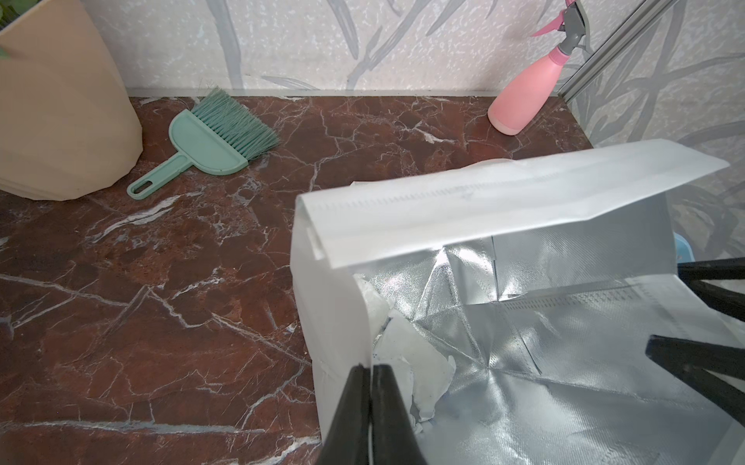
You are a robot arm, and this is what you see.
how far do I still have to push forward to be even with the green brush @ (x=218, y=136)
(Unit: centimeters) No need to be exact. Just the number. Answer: 34
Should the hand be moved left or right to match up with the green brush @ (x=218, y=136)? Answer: left
